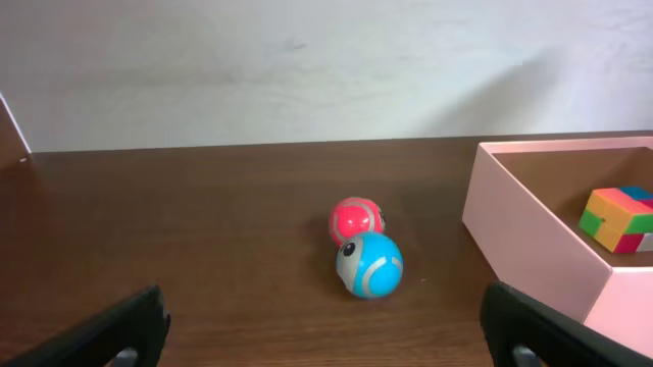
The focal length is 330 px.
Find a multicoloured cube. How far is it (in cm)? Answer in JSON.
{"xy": [617, 215], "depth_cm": 33.3}
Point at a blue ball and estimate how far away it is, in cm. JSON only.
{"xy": [370, 260], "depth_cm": 27.5}
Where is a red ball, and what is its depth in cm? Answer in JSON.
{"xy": [357, 218], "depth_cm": 32.8}
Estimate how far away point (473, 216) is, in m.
0.36
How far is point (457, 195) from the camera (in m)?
0.45
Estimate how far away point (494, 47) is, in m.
0.55
